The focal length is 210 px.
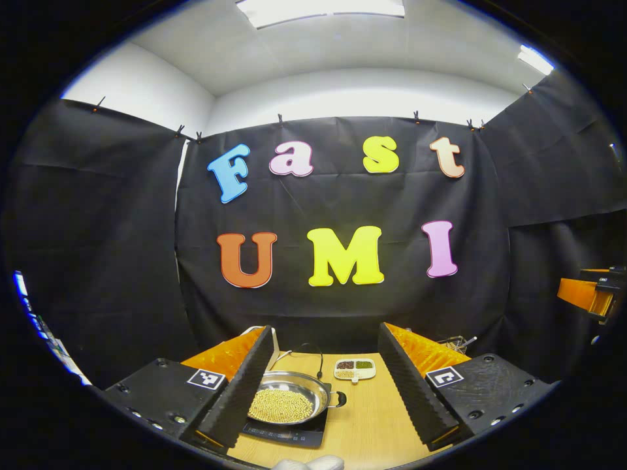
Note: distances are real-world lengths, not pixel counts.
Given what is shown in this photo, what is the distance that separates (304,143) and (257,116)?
2.160ft

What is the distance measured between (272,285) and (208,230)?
480 millimetres

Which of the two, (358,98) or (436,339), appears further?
(358,98)

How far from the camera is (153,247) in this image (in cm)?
84.5

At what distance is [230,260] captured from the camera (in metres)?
0.976

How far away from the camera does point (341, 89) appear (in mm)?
1169

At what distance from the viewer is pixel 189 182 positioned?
1086 millimetres

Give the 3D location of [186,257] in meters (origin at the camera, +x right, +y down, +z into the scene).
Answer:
(-0.698, 0.135, 0.988)

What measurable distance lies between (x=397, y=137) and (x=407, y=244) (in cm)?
67.1

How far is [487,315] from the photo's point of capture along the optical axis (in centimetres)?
66.6

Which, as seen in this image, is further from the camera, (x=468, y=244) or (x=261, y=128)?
(x=261, y=128)

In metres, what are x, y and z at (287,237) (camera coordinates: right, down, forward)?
(-0.122, 0.012, 0.978)

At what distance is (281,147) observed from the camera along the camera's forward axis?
104.8 cm

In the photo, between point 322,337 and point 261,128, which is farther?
point 261,128

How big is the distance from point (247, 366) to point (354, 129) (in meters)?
1.208

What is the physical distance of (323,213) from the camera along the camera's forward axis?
974 mm

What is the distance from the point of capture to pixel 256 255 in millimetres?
975

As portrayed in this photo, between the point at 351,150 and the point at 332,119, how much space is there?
0.894 ft

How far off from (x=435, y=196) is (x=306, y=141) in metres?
0.743

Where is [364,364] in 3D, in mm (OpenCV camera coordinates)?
(190, 575, 651)

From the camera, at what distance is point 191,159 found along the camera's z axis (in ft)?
3.683
